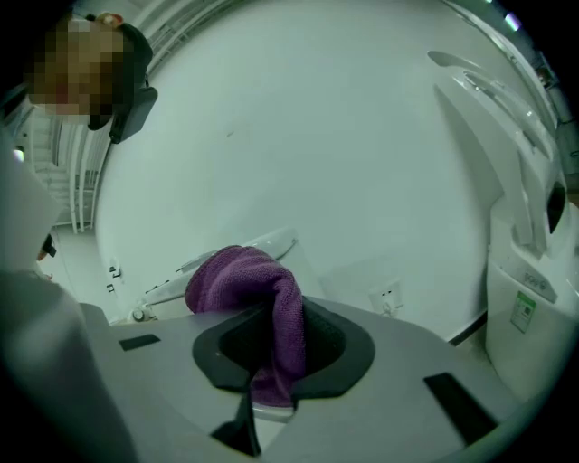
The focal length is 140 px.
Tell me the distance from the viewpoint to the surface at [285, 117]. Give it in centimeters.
29.7 cm
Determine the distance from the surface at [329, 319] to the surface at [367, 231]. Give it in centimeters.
27.8 cm
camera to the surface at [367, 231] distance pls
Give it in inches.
11.2 in
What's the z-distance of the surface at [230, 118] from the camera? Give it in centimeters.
33.5 cm
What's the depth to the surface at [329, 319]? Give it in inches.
2.5 in
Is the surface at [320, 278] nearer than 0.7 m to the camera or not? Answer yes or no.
Yes
